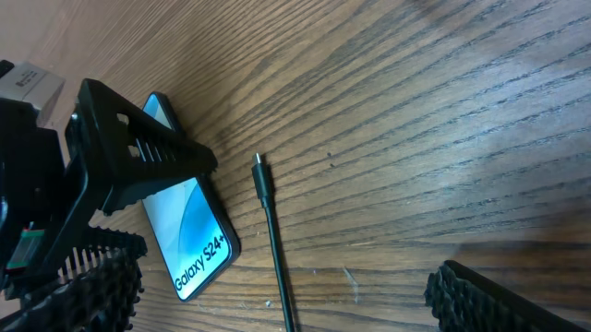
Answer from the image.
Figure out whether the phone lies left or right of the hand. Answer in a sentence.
I'm going with left.

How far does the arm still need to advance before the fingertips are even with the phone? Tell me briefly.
Approximately 102 millimeters.

